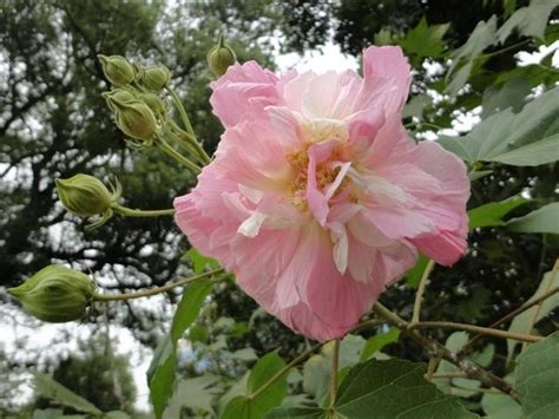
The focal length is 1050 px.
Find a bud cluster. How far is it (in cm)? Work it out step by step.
Position in the image: (136, 98)
Endpoints: (119, 56), (151, 143)
Size in pixels = sqrt((151 - 119)^2 + (143 - 56)^2) = 93 px
True size ≈ 4.2 cm
Distance = focal length * true size / size in pixels = 1050 * 4.2 / 93 = 47.4 cm
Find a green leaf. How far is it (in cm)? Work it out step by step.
Position in the image: (469, 56)
Endpoints: (447, 92), (494, 15)
Size in pixels = sqrt((494 - 447)^2 + (92 - 15)^2) = 90 px
True size ≈ 6.1 cm
Distance = focal length * true size / size in pixels = 1050 * 6.1 / 90 = 71.2 cm
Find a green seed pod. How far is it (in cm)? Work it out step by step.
Position in the image: (56, 294)
Endpoints: (10, 293), (92, 294)
Size in pixels = sqrt((92 - 10)^2 + (294 - 293)^2) = 82 px
True size ≈ 3.4 cm
Distance = focal length * true size / size in pixels = 1050 * 3.4 / 82 = 43.5 cm
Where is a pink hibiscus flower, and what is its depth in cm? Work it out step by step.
Position in the image: (323, 191)
Endpoints: (217, 151), (465, 246)
Size in pixels = sqrt((465 - 217)^2 + (246 - 151)^2) = 266 px
True size ≈ 9.2 cm
Distance = focal length * true size / size in pixels = 1050 * 9.2 / 266 = 36.3 cm
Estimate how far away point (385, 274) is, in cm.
37.1
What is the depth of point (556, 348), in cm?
37.0
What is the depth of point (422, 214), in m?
0.36
